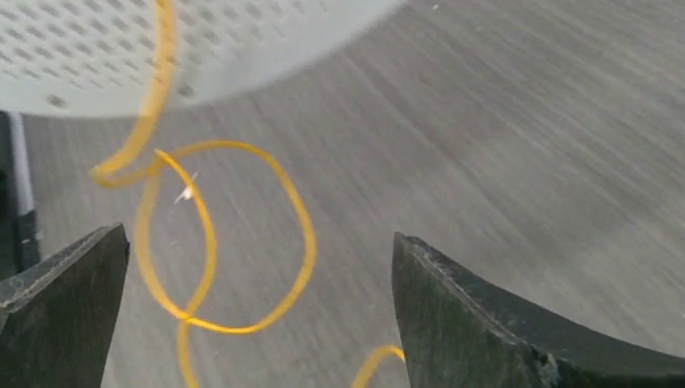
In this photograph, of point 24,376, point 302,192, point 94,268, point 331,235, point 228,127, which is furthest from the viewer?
point 228,127

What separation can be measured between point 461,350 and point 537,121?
0.698 feet

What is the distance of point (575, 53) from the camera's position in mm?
309

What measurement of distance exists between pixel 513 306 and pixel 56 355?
0.08 m

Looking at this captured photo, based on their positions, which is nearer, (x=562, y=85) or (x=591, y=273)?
(x=591, y=273)

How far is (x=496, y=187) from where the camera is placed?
274mm

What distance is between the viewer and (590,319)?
0.23m

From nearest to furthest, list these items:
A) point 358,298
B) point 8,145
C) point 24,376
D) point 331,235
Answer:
point 24,376, point 358,298, point 331,235, point 8,145

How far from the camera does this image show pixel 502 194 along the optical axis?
27.1 cm

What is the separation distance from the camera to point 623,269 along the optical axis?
0.24 metres

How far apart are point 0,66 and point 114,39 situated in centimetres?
2.7

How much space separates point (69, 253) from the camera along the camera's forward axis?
11.7 cm

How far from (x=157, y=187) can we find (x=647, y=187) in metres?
0.25

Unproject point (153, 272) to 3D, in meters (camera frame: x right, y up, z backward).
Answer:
(-0.102, -0.042, -0.299)

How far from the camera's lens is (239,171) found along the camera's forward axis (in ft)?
1.06

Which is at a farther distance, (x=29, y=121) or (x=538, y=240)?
(x=29, y=121)

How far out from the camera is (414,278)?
130mm

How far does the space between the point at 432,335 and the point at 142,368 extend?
19.6 centimetres

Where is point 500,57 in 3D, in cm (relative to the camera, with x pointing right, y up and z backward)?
(8.4, 7.4, -32.0)

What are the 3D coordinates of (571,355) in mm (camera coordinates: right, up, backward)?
(28, -20, -76)

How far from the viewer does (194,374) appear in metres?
0.26

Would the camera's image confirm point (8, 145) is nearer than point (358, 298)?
No

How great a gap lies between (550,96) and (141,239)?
9.02 inches
